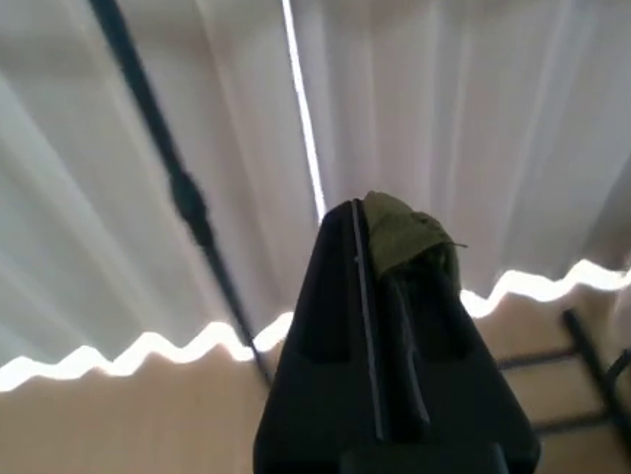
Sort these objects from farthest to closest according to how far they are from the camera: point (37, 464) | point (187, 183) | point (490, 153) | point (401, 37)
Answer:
point (37, 464)
point (490, 153)
point (401, 37)
point (187, 183)

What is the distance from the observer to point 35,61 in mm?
664

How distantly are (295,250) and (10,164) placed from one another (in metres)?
0.536

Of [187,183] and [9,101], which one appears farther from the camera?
[9,101]

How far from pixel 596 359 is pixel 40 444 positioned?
1357mm

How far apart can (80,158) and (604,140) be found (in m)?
0.933

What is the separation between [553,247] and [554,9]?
610mm

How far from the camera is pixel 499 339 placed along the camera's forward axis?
1189 millimetres

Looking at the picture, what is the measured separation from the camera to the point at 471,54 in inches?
28.28

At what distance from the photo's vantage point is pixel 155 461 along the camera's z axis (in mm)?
1100

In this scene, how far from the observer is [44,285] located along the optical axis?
3.422 feet

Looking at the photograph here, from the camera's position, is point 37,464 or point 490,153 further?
point 37,464

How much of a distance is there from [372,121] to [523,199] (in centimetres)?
39.4

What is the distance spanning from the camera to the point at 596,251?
3.708 feet

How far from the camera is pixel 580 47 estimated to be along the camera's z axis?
0.722m

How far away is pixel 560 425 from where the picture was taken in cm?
103.9

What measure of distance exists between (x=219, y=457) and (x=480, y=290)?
74.9cm

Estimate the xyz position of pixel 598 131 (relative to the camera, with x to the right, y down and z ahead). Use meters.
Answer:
(0.517, -0.193, 0.849)

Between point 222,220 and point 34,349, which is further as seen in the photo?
point 34,349

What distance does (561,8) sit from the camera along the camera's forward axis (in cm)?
65.9

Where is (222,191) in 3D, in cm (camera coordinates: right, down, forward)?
(-17.2, -8.3, 87.9)

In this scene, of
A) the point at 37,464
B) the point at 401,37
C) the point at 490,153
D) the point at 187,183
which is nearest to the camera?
the point at 187,183

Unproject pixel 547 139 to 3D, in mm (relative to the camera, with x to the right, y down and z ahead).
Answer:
(424, -179, 853)
